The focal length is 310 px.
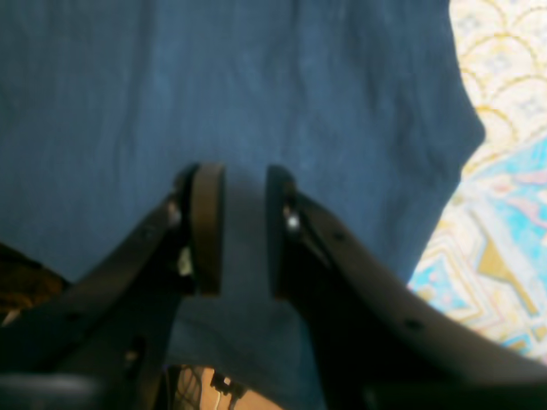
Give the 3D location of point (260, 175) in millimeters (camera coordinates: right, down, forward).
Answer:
(-9, -20, 214)

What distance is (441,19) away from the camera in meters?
0.192

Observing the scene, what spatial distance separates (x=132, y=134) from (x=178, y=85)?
2.22 inches

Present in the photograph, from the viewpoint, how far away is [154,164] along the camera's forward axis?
242 mm

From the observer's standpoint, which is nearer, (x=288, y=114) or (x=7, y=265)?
(x=288, y=114)

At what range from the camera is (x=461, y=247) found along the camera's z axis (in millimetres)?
180

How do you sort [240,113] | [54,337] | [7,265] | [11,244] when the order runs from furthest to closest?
1. [7,265]
2. [11,244]
3. [240,113]
4. [54,337]

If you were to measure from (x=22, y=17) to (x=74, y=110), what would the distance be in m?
0.145

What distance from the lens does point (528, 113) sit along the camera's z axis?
178 mm

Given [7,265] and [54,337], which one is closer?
[54,337]

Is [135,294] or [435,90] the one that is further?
[435,90]

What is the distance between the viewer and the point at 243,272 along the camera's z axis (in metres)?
0.194

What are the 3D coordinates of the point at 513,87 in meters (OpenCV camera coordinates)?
(0.127, -0.063, 0.181)

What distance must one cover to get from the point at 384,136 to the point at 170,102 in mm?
161

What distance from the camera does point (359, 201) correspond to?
7.67 inches

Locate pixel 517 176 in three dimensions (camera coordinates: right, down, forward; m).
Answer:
(0.126, -0.015, 0.177)

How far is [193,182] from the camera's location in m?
0.098

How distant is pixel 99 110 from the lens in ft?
0.868

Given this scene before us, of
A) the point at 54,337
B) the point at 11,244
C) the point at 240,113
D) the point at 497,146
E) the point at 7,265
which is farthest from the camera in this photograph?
the point at 7,265

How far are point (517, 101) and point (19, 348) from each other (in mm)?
229

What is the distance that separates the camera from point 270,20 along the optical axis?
8.83 inches

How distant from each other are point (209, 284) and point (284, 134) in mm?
140

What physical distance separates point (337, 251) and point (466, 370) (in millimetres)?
34
